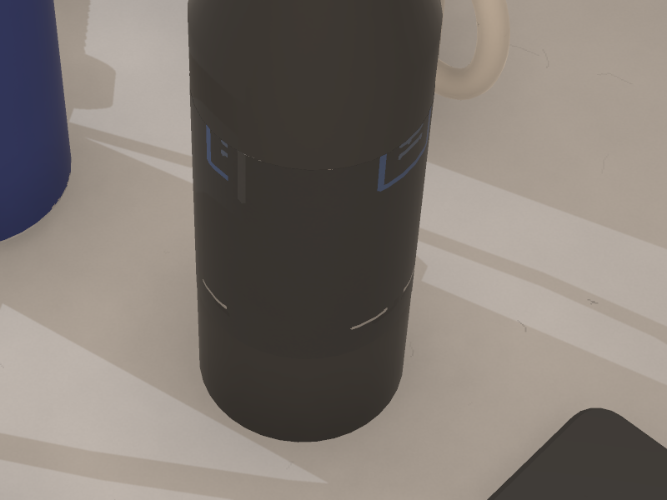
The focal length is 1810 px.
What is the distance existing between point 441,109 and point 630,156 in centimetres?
6.4

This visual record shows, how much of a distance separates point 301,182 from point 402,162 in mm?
26

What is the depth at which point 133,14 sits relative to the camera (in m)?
0.62

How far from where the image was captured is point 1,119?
20.17 inches

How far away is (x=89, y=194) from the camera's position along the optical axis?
0.57 m

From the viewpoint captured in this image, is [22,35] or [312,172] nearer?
[312,172]

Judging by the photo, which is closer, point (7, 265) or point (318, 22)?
point (318, 22)

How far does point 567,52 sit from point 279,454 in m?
0.19

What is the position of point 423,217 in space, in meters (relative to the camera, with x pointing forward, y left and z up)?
(0.568, -0.028, 0.010)

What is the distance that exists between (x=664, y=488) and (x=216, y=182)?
15.3 cm

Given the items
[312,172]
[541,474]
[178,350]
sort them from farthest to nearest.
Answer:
[178,350], [541,474], [312,172]

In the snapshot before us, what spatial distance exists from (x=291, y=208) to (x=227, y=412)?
0.10 m

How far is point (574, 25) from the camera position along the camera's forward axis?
0.63m

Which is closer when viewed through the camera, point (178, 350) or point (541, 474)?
point (541, 474)

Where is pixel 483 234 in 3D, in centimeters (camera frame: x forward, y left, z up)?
(56.4, -4.7, 0.5)

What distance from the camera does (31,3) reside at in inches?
19.49

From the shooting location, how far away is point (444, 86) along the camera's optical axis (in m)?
0.57

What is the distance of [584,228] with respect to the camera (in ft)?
1.86

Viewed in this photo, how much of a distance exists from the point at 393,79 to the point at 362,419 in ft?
0.44

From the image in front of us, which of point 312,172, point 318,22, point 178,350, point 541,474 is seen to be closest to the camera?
point 318,22

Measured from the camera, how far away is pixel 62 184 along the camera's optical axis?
1.837 ft

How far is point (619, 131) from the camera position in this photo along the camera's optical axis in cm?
59.5

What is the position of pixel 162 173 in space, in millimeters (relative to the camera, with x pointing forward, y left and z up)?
(576, 54, 24)
